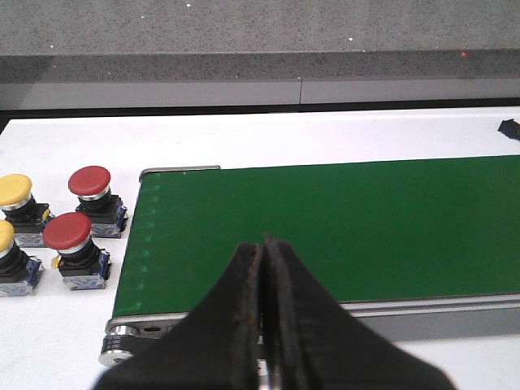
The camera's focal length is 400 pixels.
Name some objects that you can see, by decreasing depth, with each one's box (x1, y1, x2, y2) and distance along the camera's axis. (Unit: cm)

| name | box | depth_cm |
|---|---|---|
| black plastic part | [76, 195, 123, 224] | 39.9 |
| black plastic part | [3, 198, 49, 233] | 38.9 |
| black plastic part | [58, 238, 101, 277] | 35.5 |
| black plastic part | [0, 243, 29, 284] | 35.3 |
| green board | [113, 156, 520, 317] | 34.0 |
| black plastic part | [95, 244, 260, 390] | 6.1 |

